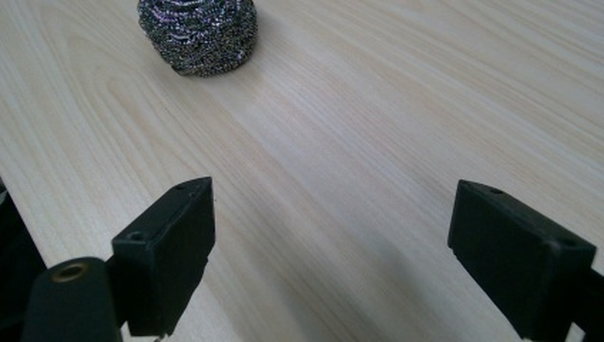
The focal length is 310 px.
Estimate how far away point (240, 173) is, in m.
0.147
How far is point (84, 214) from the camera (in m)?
0.144
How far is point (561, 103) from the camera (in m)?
0.150
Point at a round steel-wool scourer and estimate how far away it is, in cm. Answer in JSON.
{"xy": [202, 32], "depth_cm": 14.7}
